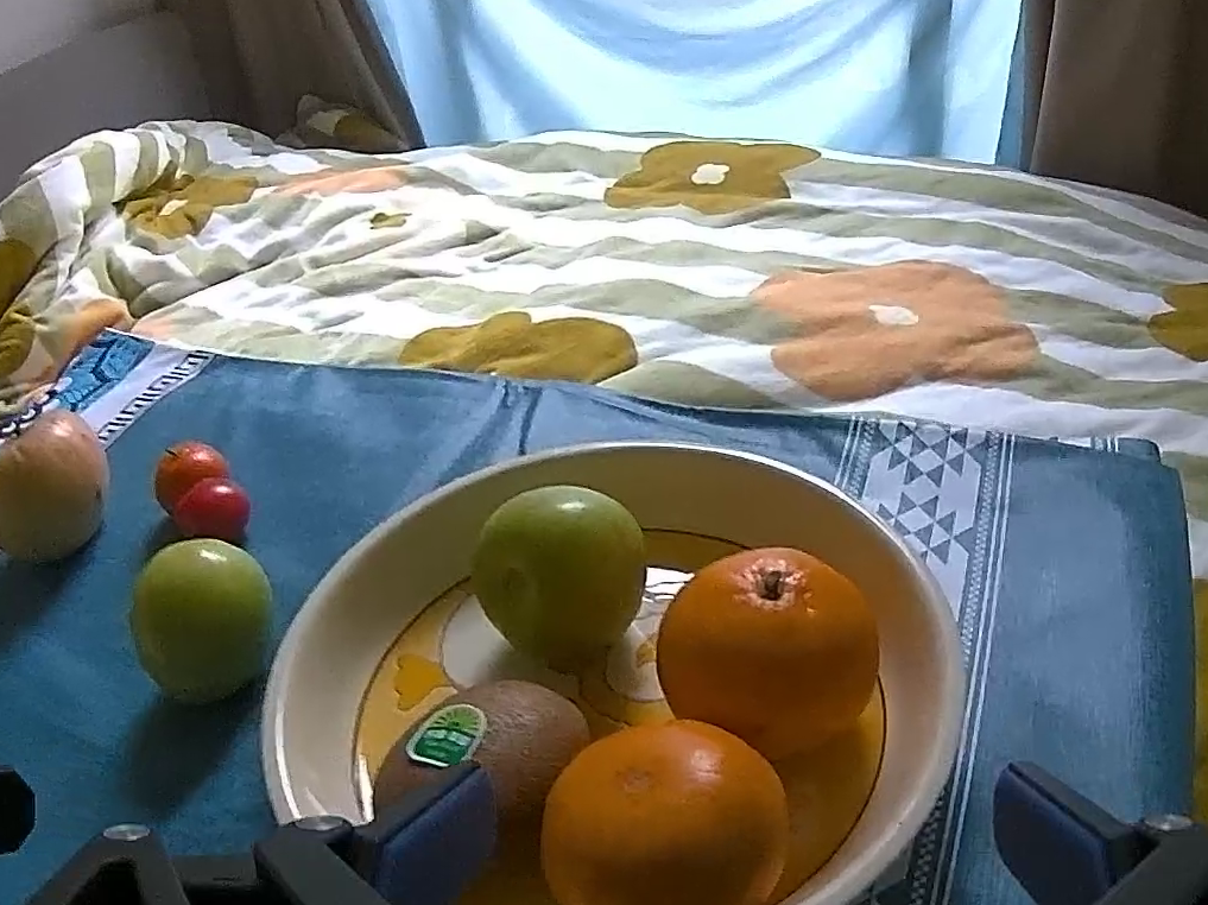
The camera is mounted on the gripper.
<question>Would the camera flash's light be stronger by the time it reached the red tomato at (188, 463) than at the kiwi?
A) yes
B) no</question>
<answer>B) no</answer>
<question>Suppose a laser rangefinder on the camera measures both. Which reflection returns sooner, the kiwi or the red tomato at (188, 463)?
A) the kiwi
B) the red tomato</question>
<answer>A) the kiwi</answer>
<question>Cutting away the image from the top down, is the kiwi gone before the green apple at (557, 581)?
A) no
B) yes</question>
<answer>A) no</answer>
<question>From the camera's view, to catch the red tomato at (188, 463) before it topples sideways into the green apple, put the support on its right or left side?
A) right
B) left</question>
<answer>A) right</answer>
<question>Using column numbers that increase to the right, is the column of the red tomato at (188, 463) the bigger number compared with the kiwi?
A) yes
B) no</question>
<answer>B) no</answer>
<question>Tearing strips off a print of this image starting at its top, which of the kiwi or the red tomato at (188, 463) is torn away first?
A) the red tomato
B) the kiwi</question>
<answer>A) the red tomato</answer>
